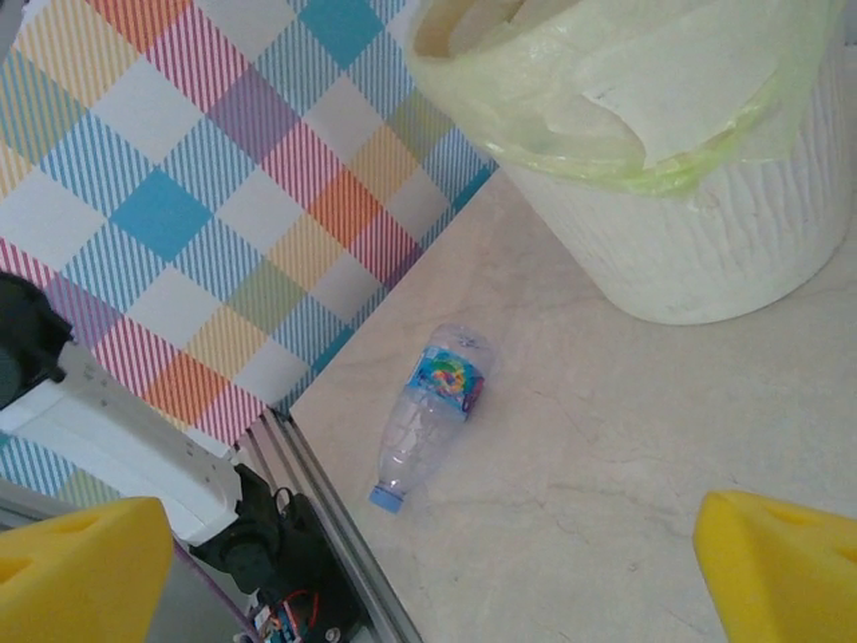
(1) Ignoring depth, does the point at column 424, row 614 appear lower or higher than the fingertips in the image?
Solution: lower
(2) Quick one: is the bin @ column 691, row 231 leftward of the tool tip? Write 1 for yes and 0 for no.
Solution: 0
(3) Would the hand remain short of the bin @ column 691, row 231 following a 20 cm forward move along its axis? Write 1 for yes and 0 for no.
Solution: 1
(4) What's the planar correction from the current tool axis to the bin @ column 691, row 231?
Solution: right 18.2 cm / down 2.9 cm
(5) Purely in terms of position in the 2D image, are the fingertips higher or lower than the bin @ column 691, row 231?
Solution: lower
